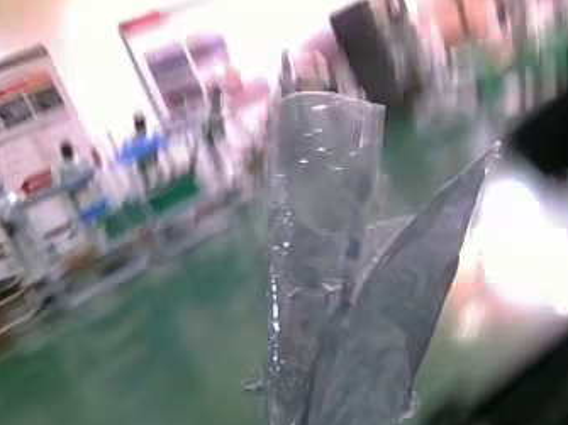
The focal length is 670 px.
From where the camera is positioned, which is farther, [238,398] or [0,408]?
[0,408]

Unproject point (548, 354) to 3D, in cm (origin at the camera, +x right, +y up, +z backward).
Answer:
(25.8, -13.9, -64.7)

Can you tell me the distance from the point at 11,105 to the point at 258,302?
400.0 cm

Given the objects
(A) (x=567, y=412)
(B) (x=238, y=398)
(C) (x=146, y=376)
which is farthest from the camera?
(C) (x=146, y=376)

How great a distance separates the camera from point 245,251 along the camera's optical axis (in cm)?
578.3

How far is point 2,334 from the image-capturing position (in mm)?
6221

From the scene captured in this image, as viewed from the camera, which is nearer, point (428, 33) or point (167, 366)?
point (167, 366)

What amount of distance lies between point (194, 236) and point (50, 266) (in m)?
1.53

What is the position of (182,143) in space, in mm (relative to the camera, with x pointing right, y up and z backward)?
(-1104, 744, -7237)

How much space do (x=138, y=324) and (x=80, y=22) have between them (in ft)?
12.15

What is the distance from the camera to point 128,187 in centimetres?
705.6

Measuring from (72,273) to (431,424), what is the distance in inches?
260.53

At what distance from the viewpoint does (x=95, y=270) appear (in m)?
6.85

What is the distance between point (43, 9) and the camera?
694.8cm

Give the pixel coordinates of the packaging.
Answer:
(345,341)

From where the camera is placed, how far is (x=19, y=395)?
14.567 ft

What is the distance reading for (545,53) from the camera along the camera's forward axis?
5.59 m

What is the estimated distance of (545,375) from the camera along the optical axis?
635 millimetres
